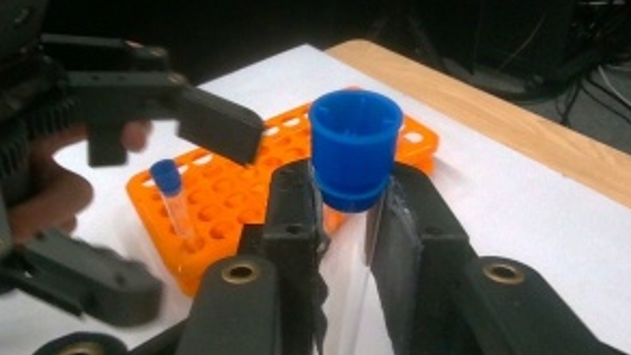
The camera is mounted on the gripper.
Operator: Would it be a mistake to say the blue cap at pixel (354,117) is farther from the camera than the test tube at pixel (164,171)?
a. no
b. yes
Robot: b.
Operator: Measured horizontally, which is nearer the left border of the photo: the test tube or the blue cap at pixel (354,117)?
a. the blue cap
b. the test tube
Robot: b.
Operator: Turning the image 90 degrees clockwise, in which half would the test tube land, bottom or top?
a. top
b. bottom
Robot: a.
Operator: If a photographer sorted just the blue cap at pixel (354,117) and the test tube into near and far layers, would the test tube go in the background or the foreground?
a. the foreground
b. the background
Robot: b.
